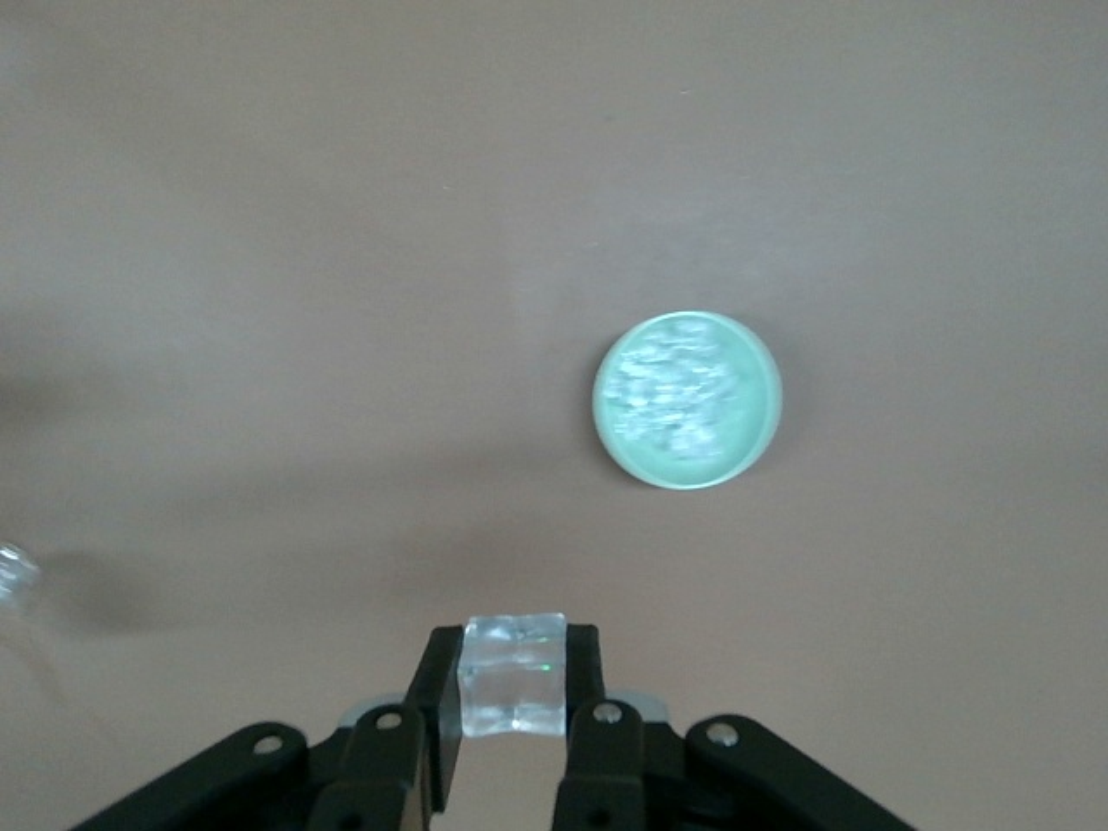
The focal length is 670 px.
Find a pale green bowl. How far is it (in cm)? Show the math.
Location: (748, 431)
Endpoints: (594, 400), (781, 400)
Apparent span = 781 − 594 = 187 px
True span ≈ 14.3 cm
Distance from the camera = focal length × true span ÷ apparent span = 670 × 14.3 ÷ 187 = 51.2 cm
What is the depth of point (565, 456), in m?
0.568
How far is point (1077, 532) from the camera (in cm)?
55.8
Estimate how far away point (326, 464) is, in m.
0.577
